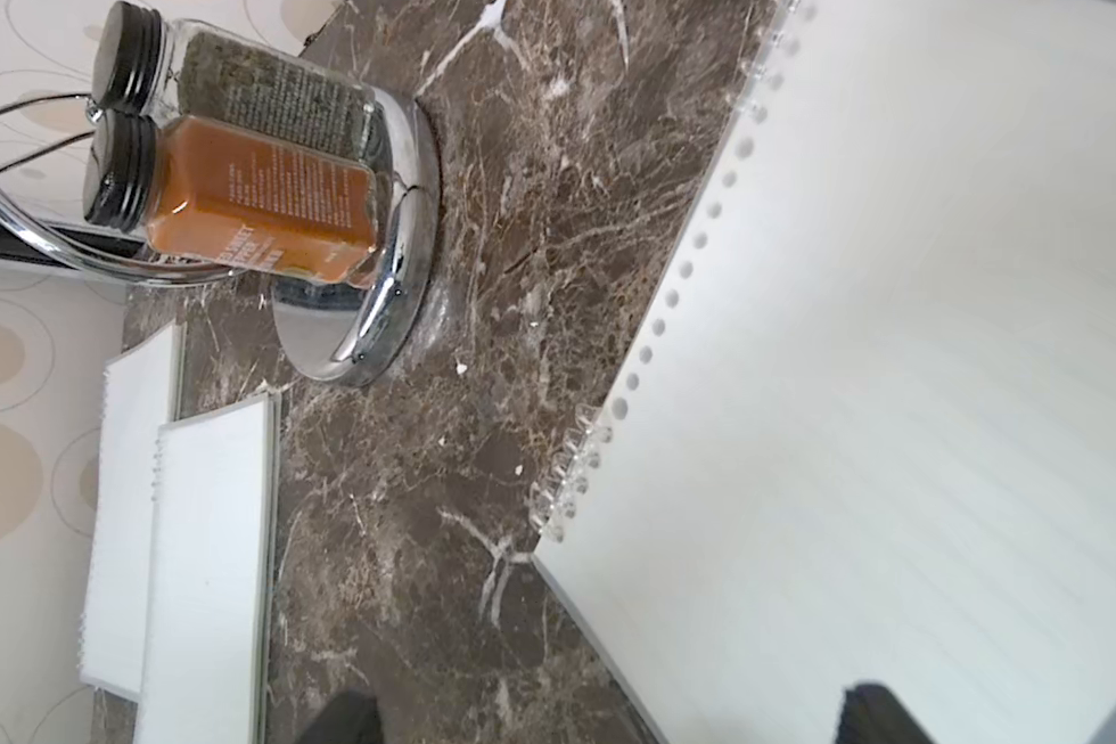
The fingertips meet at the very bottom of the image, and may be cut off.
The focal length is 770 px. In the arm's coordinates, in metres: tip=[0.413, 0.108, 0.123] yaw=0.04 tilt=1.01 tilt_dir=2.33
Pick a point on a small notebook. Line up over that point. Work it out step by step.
Small notebook: pixel (1086, 240)
Where the gripper would land: (972, 620)
Gap right in the picture ≈ 0.031 m
Gap up in the picture ≈ 0.075 m
Picture right, in the arm's axes = (cos(yaw), sin(yaw)) = (cos(0.04), sin(0.04)) = (0.999, 0.040)
Picture up, in the arm's axes = (-sin(yaw), cos(yaw)) = (-0.040, 0.999)
Move = gap right · picture right + gap up · picture up = 0.031 · (0.999, 0.040) + 0.075 · (-0.040, 0.999) = (0.028, 0.076) m
Target = tip + move = (0.413, 0.108) + (0.028, 0.076) = (0.441, 0.184) m
Length of the move = √(0.028² + 0.076²) = 0.081 m
Lined up to begin with (within 0.02 m)? 0.081 ≥ 0.02, so no
